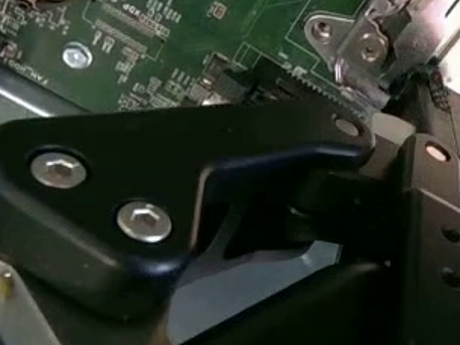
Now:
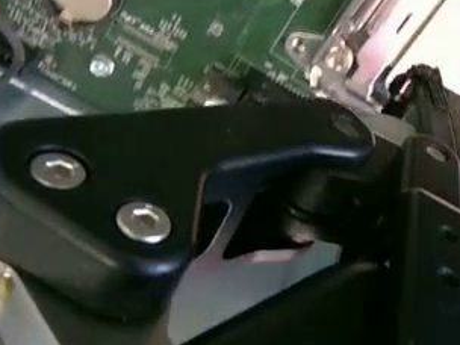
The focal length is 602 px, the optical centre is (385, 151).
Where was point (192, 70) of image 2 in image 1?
[189, 61]
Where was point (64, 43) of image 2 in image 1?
[30, 26]
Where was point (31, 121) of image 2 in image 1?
on the gripper
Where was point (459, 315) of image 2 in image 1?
on the gripper
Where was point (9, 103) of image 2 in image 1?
out of view
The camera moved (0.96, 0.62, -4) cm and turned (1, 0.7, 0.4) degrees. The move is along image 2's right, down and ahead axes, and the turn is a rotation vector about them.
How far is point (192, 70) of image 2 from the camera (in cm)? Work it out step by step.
In image 1: (189, 61)
Lens distortion: small
With the camera's turn undone = (189, 61) rotated by (-1, -0.7, -0.4) degrees = (181, 73)
Shift in x = 181 − 192 = -11 px
Pixels from centre = 181 − 385 = -204 px
Depth = (focal length × move right − pixels from centre × move ahead) ÷ shift = (602 × 0.96 − (-204) × (-4)) ÷ (-11) = (577.92 − 816) ÷ (-11) = -238.08 ÷ (-11) = 21.6 cm
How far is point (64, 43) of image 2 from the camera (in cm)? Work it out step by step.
In image 1: (30, 26)
Lens distortion: too large to triangulate
Depth by eye ≈ 20.4 cm
